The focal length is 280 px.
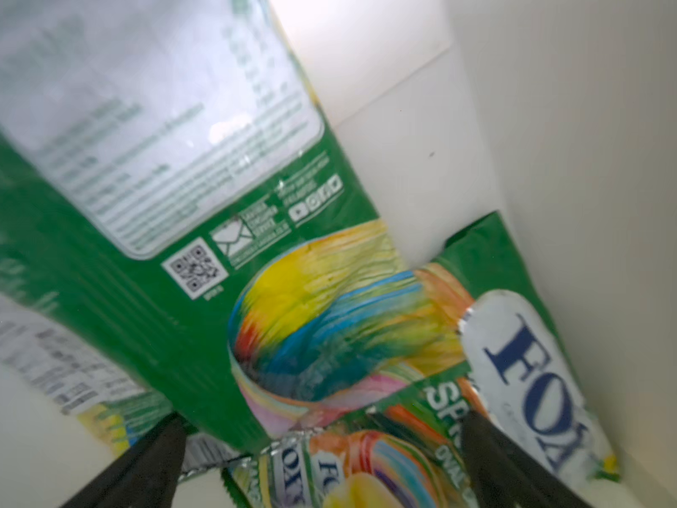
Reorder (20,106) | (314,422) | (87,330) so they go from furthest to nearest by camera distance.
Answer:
(314,422), (87,330), (20,106)

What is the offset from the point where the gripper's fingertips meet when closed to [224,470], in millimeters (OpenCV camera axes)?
(-35, 21, 7)

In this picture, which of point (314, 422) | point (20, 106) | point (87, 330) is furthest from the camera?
point (314, 422)

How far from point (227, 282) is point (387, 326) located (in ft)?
0.163

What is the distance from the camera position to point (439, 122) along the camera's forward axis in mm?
88

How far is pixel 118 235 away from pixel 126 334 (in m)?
0.027

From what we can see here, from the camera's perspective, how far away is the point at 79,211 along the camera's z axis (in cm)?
5.9

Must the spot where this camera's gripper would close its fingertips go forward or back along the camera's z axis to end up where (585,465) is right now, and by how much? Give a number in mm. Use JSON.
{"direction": "forward", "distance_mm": 22}

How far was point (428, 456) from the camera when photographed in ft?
0.320

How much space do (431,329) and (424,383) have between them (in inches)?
0.68

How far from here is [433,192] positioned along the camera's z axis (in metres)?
0.097

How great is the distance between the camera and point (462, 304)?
9.6 cm

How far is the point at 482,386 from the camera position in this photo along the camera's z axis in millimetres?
97

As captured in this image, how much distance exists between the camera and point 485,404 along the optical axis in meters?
0.098

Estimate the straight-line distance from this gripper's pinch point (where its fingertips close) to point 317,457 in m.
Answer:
0.012

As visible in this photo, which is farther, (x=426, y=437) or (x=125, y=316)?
(x=426, y=437)

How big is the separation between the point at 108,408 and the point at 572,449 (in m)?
0.166

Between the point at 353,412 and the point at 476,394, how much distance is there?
0.137ft

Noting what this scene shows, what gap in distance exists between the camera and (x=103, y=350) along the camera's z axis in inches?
2.90

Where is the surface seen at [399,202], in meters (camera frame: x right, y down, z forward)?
(0.020, -0.016, 0.097)

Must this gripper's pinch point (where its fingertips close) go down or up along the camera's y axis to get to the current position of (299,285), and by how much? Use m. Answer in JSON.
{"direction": "up", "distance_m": 0.045}

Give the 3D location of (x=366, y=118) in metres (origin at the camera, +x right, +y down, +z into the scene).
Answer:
(0.008, -0.037, 0.086)

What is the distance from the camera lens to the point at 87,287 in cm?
6.6

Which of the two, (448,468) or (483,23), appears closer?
(483,23)

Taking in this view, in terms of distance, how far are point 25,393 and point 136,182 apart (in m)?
0.088

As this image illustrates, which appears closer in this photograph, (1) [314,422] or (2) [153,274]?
(2) [153,274]

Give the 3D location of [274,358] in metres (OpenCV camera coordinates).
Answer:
(-0.020, 0.030, 0.086)
